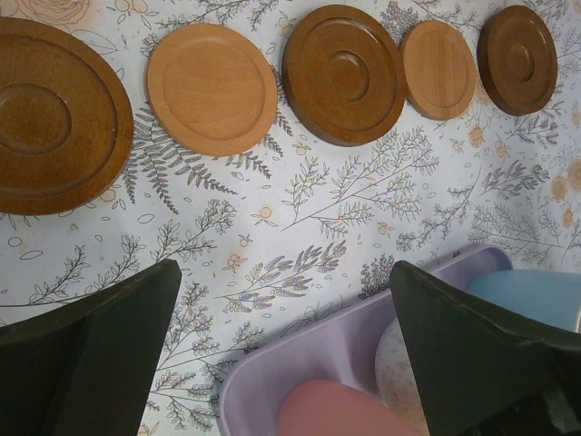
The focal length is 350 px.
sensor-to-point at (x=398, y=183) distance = 0.311 m
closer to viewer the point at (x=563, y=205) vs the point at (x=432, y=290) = the point at (x=432, y=290)
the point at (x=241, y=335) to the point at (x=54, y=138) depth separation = 0.052 m
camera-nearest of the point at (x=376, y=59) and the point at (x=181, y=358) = the point at (x=181, y=358)
